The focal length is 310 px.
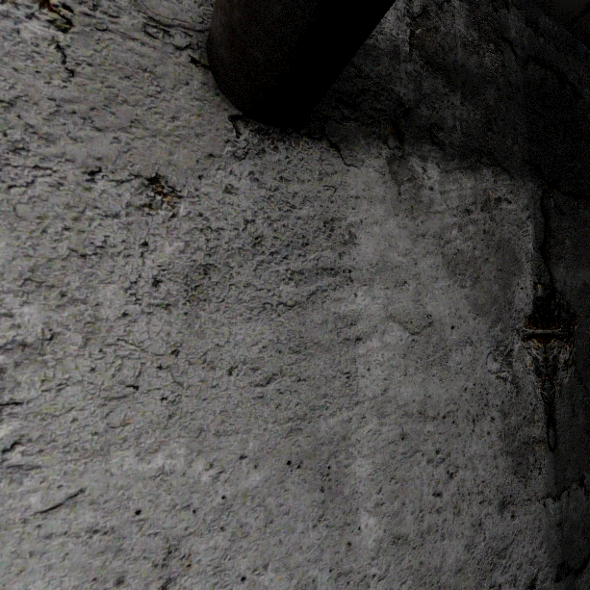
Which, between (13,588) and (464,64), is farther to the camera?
(464,64)

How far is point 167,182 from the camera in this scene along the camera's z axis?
130 cm

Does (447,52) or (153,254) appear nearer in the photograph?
(153,254)

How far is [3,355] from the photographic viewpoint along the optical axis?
1.02 metres

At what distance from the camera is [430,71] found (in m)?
2.12

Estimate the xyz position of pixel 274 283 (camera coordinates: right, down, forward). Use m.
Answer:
(-0.10, -0.05, 1.46)

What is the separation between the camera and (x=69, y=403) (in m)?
1.08

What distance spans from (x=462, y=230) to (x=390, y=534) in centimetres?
188

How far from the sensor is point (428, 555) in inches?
66.3

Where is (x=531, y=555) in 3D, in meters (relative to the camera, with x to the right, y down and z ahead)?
(1.61, 1.78, 2.06)

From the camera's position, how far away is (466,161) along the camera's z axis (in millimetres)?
2195

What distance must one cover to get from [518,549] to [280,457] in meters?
1.92

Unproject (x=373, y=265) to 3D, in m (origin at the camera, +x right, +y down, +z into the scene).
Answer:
(0.44, -0.17, 1.73)

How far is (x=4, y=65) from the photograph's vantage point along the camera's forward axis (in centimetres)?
110

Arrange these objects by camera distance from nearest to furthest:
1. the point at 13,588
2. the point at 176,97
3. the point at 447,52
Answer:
the point at 13,588 < the point at 176,97 < the point at 447,52

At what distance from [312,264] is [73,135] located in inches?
43.0

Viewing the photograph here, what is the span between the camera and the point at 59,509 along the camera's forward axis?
103 centimetres

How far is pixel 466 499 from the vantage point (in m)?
1.85

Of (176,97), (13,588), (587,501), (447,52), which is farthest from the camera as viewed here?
(587,501)

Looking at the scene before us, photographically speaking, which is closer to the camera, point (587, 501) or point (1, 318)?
point (1, 318)

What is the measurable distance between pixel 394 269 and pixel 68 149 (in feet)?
5.26

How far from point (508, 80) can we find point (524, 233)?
130 cm

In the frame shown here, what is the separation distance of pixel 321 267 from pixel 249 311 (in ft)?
1.47
